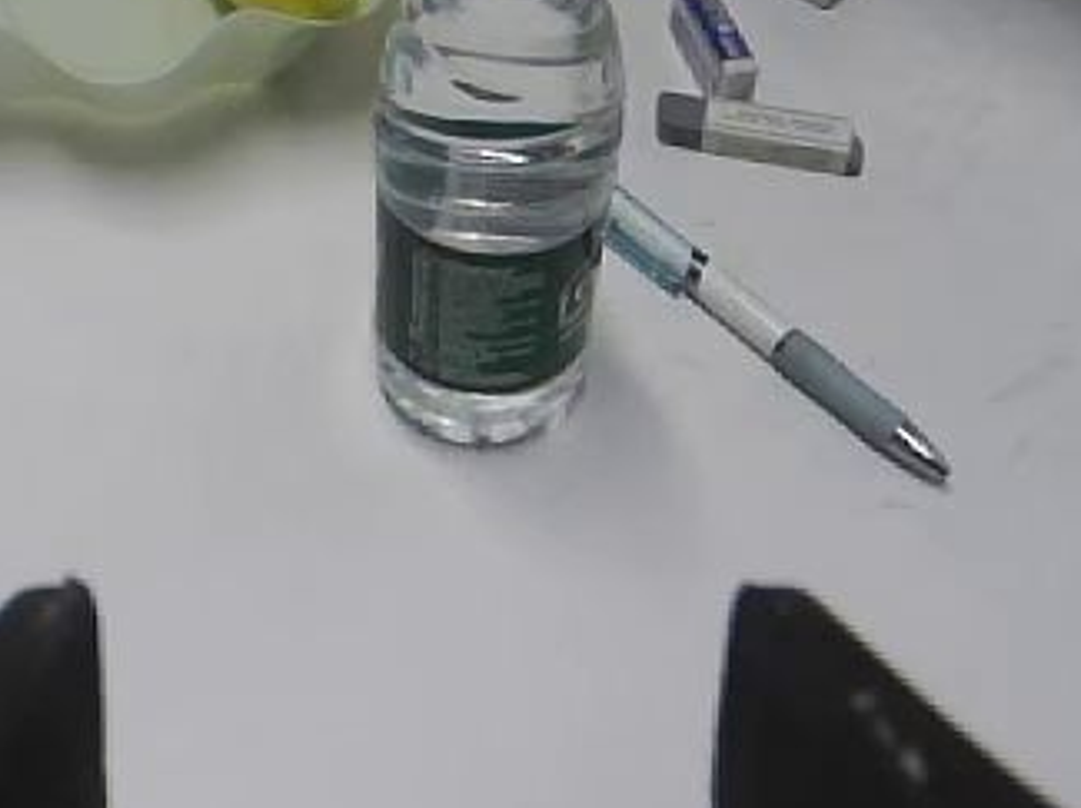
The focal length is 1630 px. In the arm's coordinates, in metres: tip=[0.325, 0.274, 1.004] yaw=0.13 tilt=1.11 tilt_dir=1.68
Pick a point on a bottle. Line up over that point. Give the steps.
Bottle: at (497, 98)
Spot straight below the gripper: below the picture
Gap right in the picture ≈ 0.027 m
Gap up in the picture ≈ 0.207 m
Picture right, in the arm's axes = (cos(yaw), sin(yaw)) = (cos(0.13), sin(0.13)) = (0.992, 0.130)
Picture up, in the arm's axes = (-sin(yaw), cos(yaw)) = (-0.130, 0.992)
Move = gap right × picture right + gap up × picture up = 0.027 × (0.992, 0.130) + 0.207 × (-0.130, 0.992) = (0.000, 0.209) m
New position = tip + move = (0.325, 0.274) + (0.000, 0.209) = (0.325, 0.483) m
Distance to move = √(0.000² + 0.209²) = 0.209 m
Lined up before moving (within 0.02 m)? 0.209 ≥ 0.02, so no
